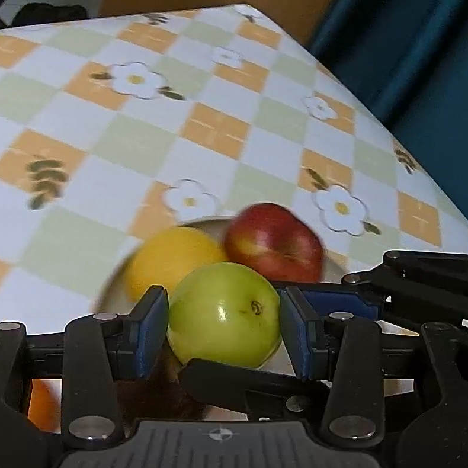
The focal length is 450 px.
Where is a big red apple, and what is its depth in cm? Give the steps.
Location: (265, 239)
Opposite edges: (231, 221), (322, 266)
Size in pixels = sqrt((322 - 231)^2 + (266 - 221)^2) = 102 px
Real size ≈ 6.0 cm
Depth = focal length * real size / size in pixels = 450 * 6.0 / 102 = 26.5 cm
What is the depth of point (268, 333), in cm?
14.1
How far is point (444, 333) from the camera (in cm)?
8.9
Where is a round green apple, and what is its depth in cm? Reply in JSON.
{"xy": [225, 308], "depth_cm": 14.0}
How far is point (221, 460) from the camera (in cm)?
5.2
